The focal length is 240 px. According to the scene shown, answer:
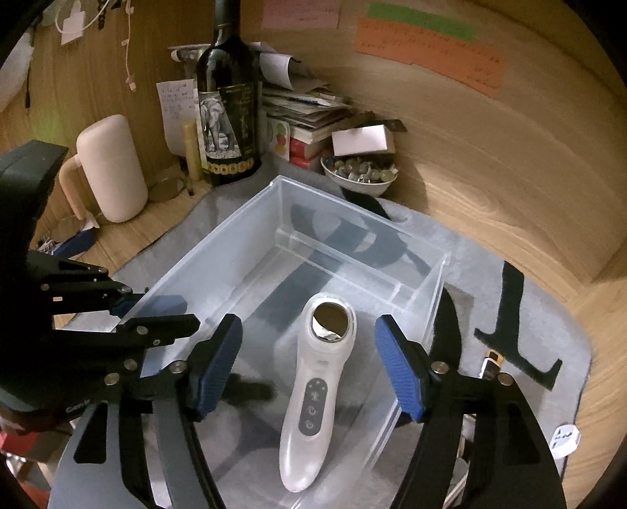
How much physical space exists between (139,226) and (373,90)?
0.394 m

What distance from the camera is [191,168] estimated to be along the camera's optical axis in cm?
34.4

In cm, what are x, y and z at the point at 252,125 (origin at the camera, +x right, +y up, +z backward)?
(-6.5, 16.1, -25.2)

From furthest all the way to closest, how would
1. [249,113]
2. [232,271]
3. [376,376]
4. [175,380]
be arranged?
[249,113] → [232,271] → [376,376] → [175,380]

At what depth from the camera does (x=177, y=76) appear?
0.280 metres

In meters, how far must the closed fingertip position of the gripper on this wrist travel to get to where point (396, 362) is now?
0.055

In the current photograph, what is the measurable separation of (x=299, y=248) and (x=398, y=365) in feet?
0.593

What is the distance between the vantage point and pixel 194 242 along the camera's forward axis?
0.259 meters

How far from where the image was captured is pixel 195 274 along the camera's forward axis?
163 millimetres

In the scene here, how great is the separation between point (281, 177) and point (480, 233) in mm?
321

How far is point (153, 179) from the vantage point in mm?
360

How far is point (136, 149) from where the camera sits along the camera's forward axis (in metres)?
0.303

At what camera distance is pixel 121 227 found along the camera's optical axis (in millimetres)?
283

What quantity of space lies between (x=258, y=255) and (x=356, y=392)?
155 mm

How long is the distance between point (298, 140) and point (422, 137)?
0.586 feet

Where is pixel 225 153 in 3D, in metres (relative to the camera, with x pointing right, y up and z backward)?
(-0.097, 0.128, -0.259)

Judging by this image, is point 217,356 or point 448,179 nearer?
point 217,356

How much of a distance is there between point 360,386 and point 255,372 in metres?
0.085

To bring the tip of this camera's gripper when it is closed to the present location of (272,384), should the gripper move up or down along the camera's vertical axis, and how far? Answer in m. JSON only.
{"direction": "down", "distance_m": 0.061}

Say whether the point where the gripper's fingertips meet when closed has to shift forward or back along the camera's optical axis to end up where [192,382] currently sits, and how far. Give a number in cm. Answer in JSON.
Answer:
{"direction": "back", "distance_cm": 6.1}

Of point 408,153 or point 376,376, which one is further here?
point 408,153

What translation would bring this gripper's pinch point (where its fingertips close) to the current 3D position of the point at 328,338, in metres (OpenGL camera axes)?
(0.014, -0.018, -0.030)

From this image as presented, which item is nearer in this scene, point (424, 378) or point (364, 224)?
point (424, 378)

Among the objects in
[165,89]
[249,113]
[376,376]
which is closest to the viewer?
[376,376]

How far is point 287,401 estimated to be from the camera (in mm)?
161

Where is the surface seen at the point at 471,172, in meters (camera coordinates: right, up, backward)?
(0.236, 0.126, -0.273)

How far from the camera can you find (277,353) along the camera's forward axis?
18.7 centimetres
